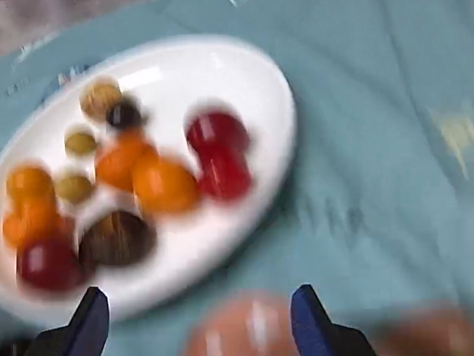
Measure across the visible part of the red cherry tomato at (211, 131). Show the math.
Real size ≈ 3.6 cm
Edge pixels: (186, 132), (246, 130)
Size in pixels = √((246 - 186)² + (132 - 130)²) = 60 px
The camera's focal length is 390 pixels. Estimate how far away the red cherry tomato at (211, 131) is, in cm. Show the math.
Distance = focal length × real size / size in pixels = 390 × 3.6 / 60 = 23.4 cm
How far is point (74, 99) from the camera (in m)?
0.35
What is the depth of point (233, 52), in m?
0.29
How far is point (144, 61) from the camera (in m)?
0.34
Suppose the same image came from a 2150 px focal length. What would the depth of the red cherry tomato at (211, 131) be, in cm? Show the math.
Distance = focal length × real size / size in pixels = 2150 × 3.6 / 60 = 129.0 cm
